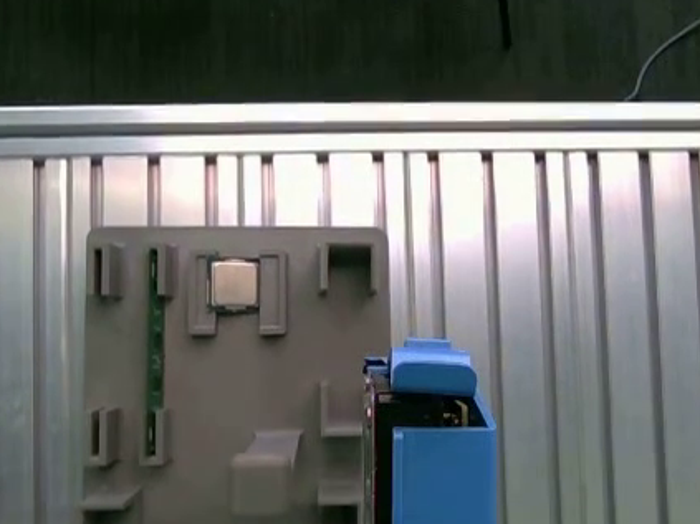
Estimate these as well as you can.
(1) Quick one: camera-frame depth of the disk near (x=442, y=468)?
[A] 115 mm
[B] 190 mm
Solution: A
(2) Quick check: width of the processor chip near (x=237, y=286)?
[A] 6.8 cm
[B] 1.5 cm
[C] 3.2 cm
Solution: C
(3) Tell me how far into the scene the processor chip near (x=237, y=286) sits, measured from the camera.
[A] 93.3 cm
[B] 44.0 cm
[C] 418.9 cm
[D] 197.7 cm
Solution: B
